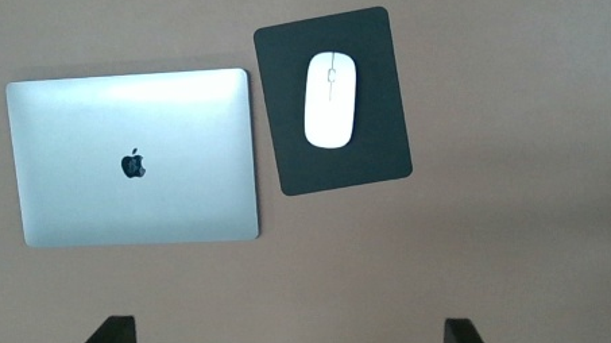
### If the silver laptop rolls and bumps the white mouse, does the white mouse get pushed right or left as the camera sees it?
right

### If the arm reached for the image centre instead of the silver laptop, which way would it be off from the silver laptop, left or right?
right

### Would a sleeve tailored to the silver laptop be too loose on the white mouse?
yes

